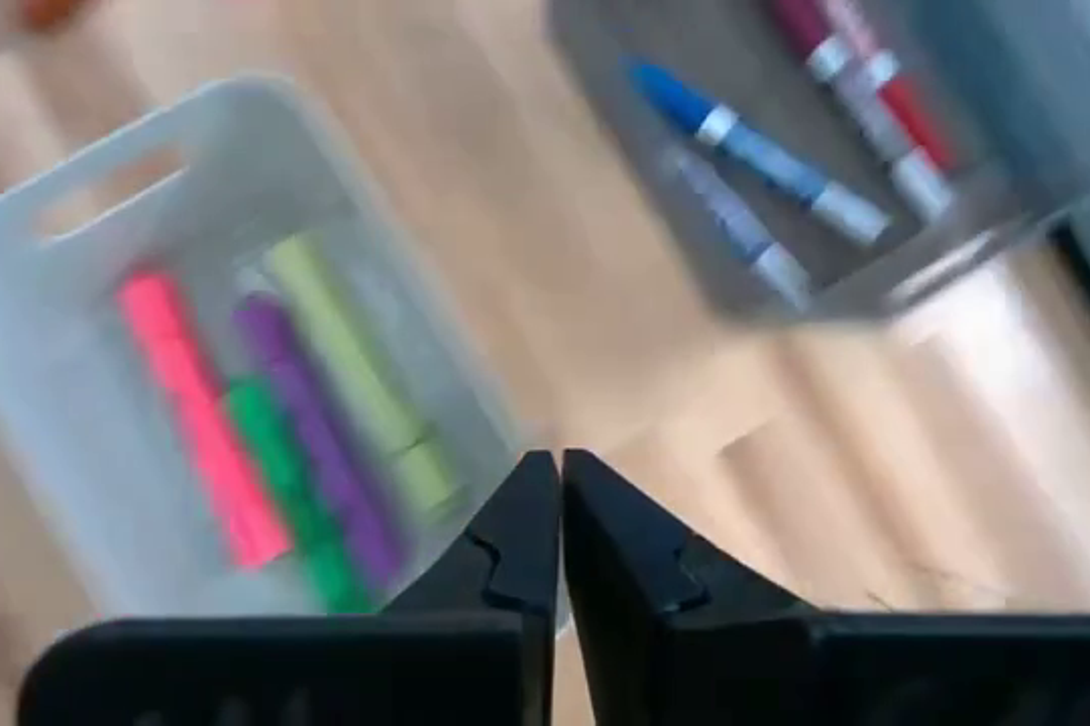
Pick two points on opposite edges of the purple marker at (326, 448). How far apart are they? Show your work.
Physical span ≈ 12.5 cm
Edge pixels: (247, 295), (392, 576)
Span in pixels = √((392 - 247)² + (576 - 295)²) = 316 px
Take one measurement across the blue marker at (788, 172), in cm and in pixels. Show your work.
Physical span ≈ 13.1 cm
Edge pixels: (632, 72), (880, 231)
Span in pixels = √((880 - 632)² + (231 - 72)²) = 295 px
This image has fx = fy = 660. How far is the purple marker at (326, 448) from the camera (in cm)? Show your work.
Distance from the camera = focal length × physical span / span in pixels = 660 × 12.5 / 316 = 26.1 cm
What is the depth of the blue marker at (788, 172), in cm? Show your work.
Distance from the camera = focal length × physical span / span in pixels = 660 × 13.1 / 295 = 29.3 cm
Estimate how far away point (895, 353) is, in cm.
28.9
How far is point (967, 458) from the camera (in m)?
0.29
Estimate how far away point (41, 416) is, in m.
0.23
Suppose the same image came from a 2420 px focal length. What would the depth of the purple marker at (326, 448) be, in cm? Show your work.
Distance from the camera = focal length × physical span / span in pixels = 2420 × 12.5 / 316 = 95.7 cm
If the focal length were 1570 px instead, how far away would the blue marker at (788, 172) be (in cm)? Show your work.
Distance from the camera = focal length × physical span / span in pixels = 1570 × 13.1 / 295 = 69.7 cm
